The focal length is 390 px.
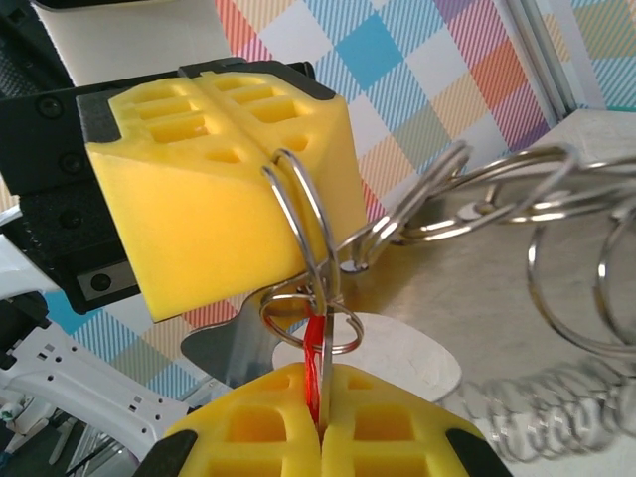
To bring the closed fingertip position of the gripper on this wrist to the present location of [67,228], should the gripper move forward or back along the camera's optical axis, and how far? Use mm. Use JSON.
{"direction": "forward", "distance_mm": 19}

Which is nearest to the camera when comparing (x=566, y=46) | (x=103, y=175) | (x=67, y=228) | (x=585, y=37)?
(x=103, y=175)

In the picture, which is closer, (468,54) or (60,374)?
(60,374)

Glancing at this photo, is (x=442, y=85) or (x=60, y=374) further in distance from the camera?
(x=442, y=85)

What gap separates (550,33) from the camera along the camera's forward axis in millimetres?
653

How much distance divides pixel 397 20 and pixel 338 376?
0.684m

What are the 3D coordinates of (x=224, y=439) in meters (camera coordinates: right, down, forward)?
(-0.014, 0.032, 0.063)

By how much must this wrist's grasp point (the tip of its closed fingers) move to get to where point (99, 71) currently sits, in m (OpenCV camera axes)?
(-0.062, -0.083, 0.018)

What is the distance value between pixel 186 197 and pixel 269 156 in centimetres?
1.4

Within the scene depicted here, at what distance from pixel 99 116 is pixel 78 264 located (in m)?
0.060

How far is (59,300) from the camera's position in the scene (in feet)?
2.269

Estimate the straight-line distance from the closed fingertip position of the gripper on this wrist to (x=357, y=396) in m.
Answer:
0.019

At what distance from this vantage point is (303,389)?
7.9cm

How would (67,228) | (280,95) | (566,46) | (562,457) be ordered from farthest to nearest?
(566,46)
(562,457)
(67,228)
(280,95)

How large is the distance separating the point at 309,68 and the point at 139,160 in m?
0.097

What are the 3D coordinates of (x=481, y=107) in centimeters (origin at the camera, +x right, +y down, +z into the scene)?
(30.9, -24.3, 71.3)

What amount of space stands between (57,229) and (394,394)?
0.332 feet

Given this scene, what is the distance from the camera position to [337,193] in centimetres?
6.5

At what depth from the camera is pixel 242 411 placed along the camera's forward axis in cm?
7.1

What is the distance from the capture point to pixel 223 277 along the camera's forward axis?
6.3cm

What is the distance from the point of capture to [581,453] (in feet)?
1.063

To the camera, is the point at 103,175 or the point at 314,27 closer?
the point at 103,175

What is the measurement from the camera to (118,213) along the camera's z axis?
2.48 inches

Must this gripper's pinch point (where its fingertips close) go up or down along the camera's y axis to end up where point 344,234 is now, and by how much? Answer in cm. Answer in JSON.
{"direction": "up", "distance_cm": 3.6}

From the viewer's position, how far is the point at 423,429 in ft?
0.208

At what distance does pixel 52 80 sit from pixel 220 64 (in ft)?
0.364

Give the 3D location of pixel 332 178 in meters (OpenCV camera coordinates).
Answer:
(0.003, -0.010, 0.065)
